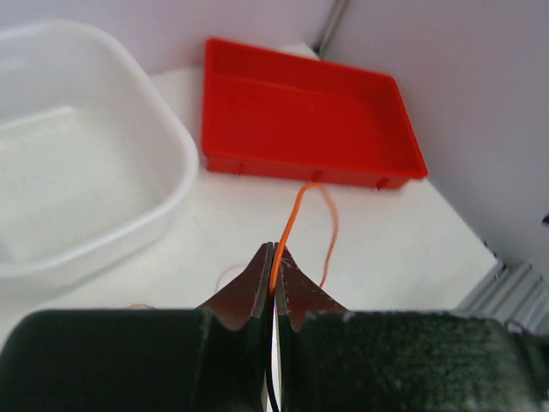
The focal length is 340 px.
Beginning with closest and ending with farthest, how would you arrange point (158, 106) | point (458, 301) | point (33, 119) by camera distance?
point (158, 106) < point (33, 119) < point (458, 301)

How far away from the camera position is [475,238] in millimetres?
702

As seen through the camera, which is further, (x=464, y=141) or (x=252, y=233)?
(x=464, y=141)

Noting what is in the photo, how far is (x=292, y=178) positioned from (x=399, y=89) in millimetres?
412

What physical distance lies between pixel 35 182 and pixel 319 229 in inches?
18.09

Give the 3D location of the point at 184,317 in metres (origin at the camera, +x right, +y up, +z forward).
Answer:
(-0.008, -0.010, 0.034)

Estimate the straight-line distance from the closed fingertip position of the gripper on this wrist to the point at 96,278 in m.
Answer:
0.406

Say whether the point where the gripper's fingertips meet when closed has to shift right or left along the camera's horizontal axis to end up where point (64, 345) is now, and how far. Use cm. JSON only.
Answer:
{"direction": "left", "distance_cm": 1.8}

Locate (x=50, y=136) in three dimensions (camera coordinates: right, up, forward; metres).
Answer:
(-0.360, 0.129, 0.556)

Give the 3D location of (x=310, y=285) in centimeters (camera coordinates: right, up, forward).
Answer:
(1.2, -2.0, 9.5)

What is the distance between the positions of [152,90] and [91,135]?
181mm

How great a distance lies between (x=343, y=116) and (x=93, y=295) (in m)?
0.611

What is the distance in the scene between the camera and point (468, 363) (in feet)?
0.097

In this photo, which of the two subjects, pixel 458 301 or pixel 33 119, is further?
pixel 458 301

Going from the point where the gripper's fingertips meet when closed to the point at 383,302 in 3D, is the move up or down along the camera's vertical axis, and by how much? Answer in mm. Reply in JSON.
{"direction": "down", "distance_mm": 134}

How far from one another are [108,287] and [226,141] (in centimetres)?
32.6

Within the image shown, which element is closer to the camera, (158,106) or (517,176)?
(158,106)

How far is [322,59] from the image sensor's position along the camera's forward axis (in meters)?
0.948

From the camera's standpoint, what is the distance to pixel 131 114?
0.531 metres

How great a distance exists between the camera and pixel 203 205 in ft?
1.839

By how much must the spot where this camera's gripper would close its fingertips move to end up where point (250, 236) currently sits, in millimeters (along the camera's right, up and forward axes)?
(-27, -21, 406)

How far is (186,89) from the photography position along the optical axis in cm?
68.4

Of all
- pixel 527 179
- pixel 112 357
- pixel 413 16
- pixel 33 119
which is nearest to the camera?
pixel 112 357

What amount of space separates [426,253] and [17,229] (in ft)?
2.247

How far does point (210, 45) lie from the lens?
0.660 meters

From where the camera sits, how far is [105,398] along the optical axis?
29 mm

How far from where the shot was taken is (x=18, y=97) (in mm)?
522
